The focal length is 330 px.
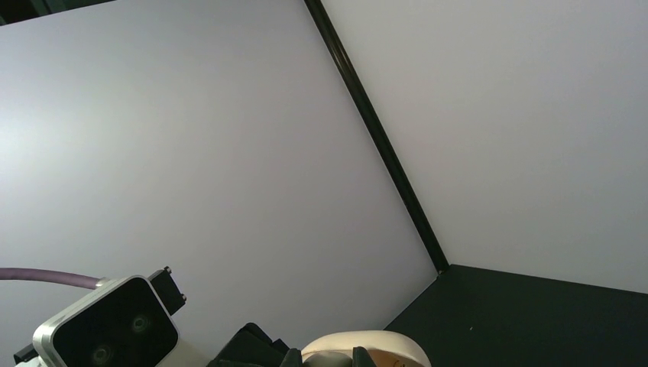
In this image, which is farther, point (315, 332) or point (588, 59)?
point (315, 332)

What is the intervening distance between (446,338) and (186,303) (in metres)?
0.544

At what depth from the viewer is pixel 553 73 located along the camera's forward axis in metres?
0.528

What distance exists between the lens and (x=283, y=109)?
81.5 centimetres

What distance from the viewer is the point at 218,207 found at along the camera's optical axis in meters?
0.721

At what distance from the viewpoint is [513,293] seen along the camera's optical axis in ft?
2.335

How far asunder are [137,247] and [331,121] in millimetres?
535

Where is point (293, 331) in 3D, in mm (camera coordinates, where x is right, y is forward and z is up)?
(-63, 762, -339)

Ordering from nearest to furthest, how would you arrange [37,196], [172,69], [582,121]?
1. [582,121]
2. [37,196]
3. [172,69]

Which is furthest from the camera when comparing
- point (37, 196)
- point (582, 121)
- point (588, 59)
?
point (37, 196)

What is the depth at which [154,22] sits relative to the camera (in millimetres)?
700

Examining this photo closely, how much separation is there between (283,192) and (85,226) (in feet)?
1.305

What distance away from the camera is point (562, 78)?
520 millimetres

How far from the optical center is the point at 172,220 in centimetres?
67.8

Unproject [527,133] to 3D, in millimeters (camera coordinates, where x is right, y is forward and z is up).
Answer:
(382, 604, 94)

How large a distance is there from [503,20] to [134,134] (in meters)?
0.712

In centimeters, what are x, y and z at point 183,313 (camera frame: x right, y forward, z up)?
(-27.9, 66.8, -26.1)

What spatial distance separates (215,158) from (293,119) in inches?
8.58

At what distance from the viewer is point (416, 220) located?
37.02 inches

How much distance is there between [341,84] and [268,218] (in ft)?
1.361

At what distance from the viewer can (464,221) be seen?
0.832 meters

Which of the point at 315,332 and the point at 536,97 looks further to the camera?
the point at 315,332

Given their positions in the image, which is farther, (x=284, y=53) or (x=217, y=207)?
(x=284, y=53)
